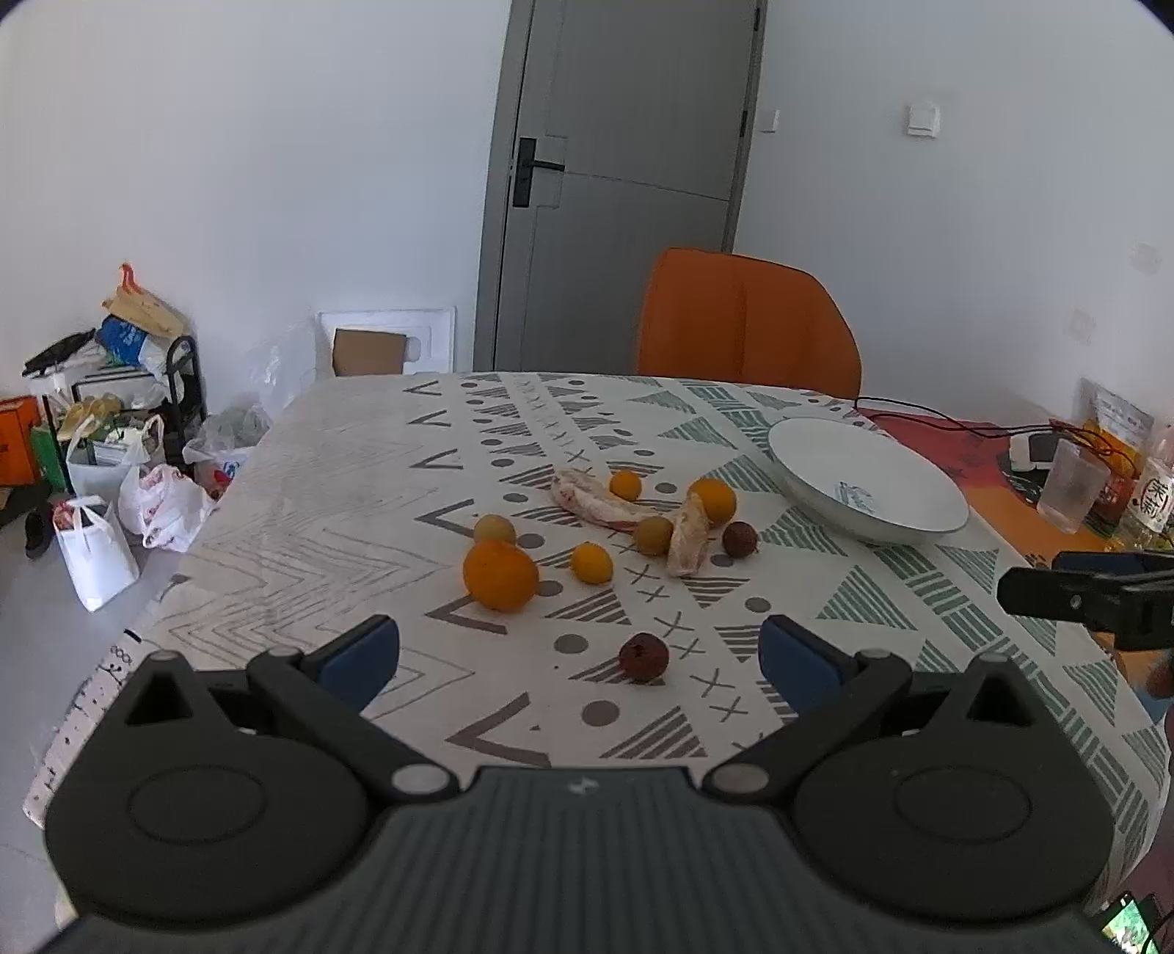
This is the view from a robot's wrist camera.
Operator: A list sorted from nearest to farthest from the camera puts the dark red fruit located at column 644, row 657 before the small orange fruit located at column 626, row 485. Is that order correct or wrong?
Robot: correct
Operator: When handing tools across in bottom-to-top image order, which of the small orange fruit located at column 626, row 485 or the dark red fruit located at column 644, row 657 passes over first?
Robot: the dark red fruit
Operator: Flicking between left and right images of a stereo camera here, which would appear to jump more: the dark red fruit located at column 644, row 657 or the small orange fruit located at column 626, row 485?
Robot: the dark red fruit
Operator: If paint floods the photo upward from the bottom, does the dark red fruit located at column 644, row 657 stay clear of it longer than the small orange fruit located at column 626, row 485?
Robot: no
